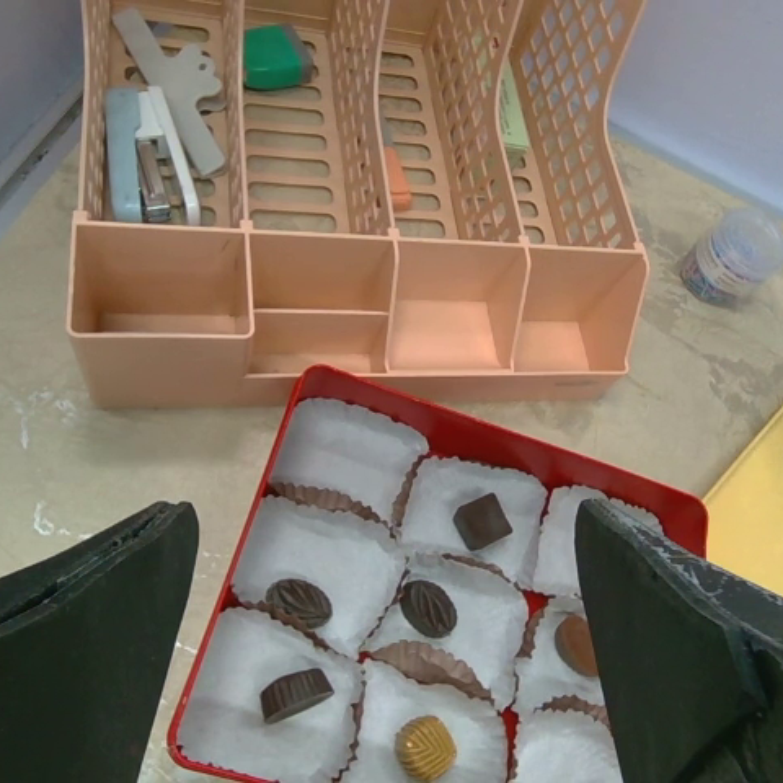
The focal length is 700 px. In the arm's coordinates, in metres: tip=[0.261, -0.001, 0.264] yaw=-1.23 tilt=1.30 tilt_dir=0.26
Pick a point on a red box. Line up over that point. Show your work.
Red box: at (464, 439)
Spot straight below the gripper: (276, 648)
Offset right in the picture ≈ 0.095 m
Offset up in the picture ≈ 0.115 m
Picture right, in the arm's axes = (cos(yaw), sin(yaw)) = (cos(-1.23), sin(-1.23)) = (0.334, -0.942)
Picture up, in the arm's axes = (-sin(yaw), cos(yaw)) = (0.942, 0.334)
Move = offset right × picture right + offset up × picture up = 0.095 × (0.334, -0.942) + 0.115 × (0.942, 0.334) = (0.140, -0.051) m
Target = tip + move = (0.261, -0.001) + (0.140, -0.051) = (0.401, -0.052) m
Distance to move = √(0.140² + (-0.051)²) = 0.149 m
Lined up before the move (within 0.02 m)? 0.149 ≥ 0.02, so no
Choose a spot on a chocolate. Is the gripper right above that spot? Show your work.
Chocolate: at (300, 689)
Spot straight below the gripper: (276, 648)
Offset right in the picture ≈ 0.013 m
Offset up in the picture ≈ -0.020 m
Picture right, in the arm's axes = (cos(yaw), sin(yaw)) = (cos(-1.23), sin(-1.23)) = (0.334, -0.942)
Picture up, in the arm's axes = (-sin(yaw), cos(yaw)) = (0.942, 0.334)
Move = offset right × picture right + offset up × picture up = 0.013 × (0.334, -0.942) + (-0.020) × (0.942, 0.334) = (-0.014, -0.019) m
Target = tip + move = (0.261, -0.001) + (-0.014, -0.019) = (0.247, -0.020) m
Distance to move = √((-0.014)² + (-0.019)²) = 0.024 m
Lined up (within 0.02 m)? 0.024 ≥ 0.02, so no
